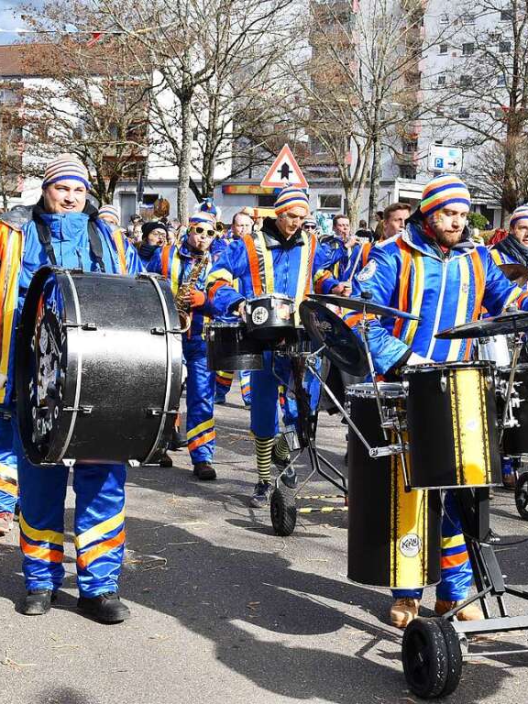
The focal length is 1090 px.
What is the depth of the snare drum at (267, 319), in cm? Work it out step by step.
Opposite edges: (244, 319), (295, 319)
True size: about 29.7 cm
Size in pixels = 295 - 244 = 51 px
Depth = focal length * true size / size in pixels = 1090 * 29.7 / 51 = 634.8 cm
